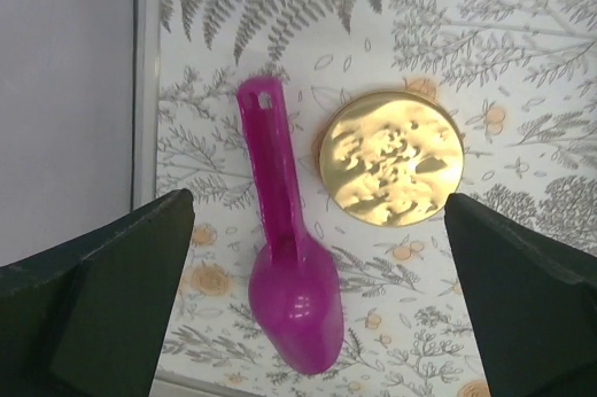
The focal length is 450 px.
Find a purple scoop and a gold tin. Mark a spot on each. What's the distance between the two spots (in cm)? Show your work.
Purple scoop: pixel (294, 280), depth ≈ 27.2 cm
Gold tin: pixel (392, 150), depth ≈ 25.4 cm
Gap in the image plane ≈ 9.6 cm
Depth gap = 27.2 - 25.4 = 1.8 cm
Total distance = sqrt(gap in the image plane^2 + depth gap^2) = sqrt(9.6^2 + 1.8^2) = 9.8 cm
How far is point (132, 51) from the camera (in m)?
0.271
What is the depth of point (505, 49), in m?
0.236
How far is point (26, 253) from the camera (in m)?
0.244
